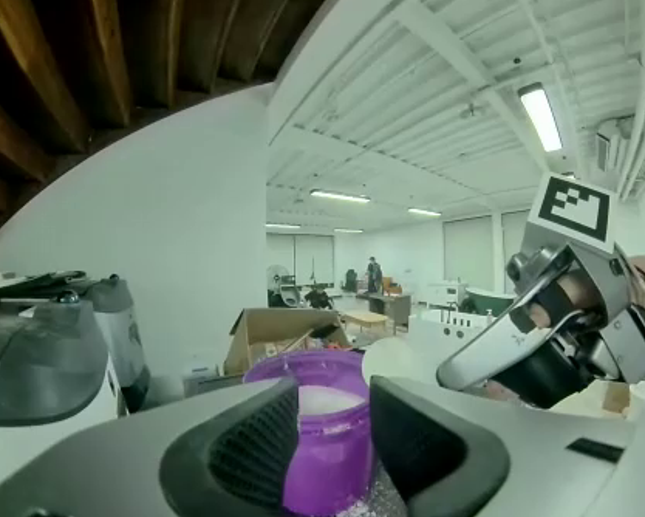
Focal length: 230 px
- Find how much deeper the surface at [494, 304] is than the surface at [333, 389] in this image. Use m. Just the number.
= 3.88
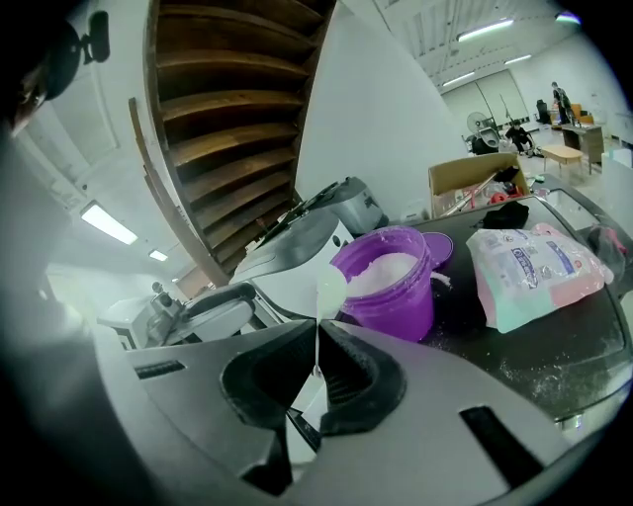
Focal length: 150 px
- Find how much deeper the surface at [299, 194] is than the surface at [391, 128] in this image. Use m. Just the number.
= 0.90
